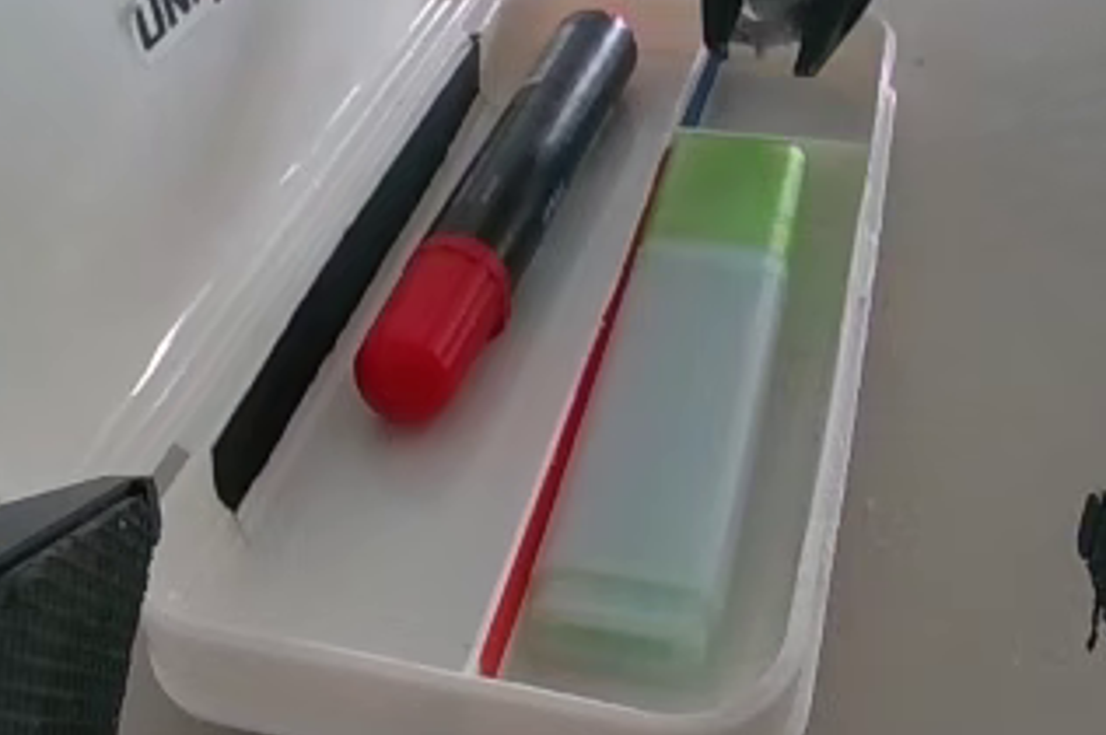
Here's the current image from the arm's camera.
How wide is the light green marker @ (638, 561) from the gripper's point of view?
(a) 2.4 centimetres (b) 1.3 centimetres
(a) 2.4 centimetres
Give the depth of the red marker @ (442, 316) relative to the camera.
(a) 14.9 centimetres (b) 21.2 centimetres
(b) 21.2 centimetres
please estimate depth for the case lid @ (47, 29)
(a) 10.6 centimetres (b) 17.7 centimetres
(b) 17.7 centimetres
